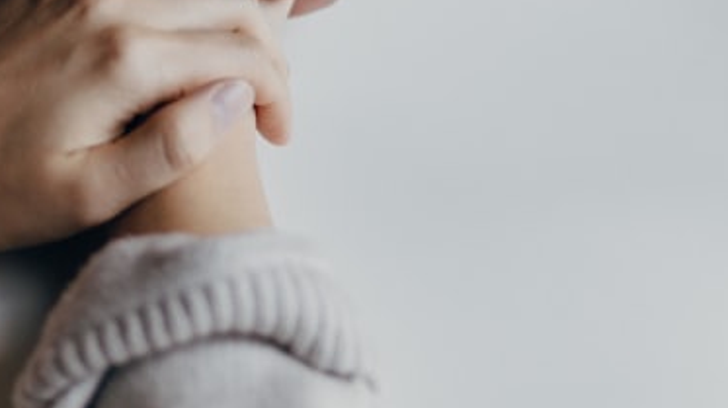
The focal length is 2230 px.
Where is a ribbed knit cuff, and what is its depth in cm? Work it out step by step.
Location: (192, 309)
Edges: (43, 332), (340, 289)
Size in the image = √((340 − 43)² + (332 − 289)²) = 300 px
Real size ≈ 9.1 cm
Distance = focal length × real size / size in the image = 2230 × 9.1 / 300 = 67.6 cm
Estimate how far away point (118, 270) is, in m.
0.69
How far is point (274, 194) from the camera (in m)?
0.77
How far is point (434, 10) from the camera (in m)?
0.82
